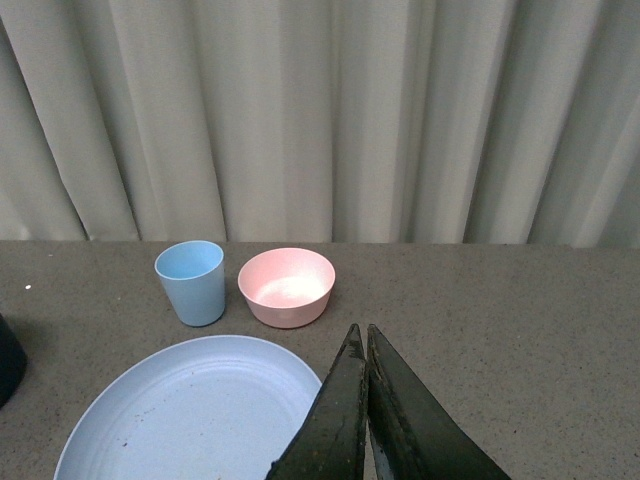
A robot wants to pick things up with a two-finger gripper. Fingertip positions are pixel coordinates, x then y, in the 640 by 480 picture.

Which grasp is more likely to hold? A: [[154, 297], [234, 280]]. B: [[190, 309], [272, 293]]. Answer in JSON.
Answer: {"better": "A", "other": "slips"}

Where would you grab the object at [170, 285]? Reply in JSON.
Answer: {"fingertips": [[155, 298], [232, 286]]}

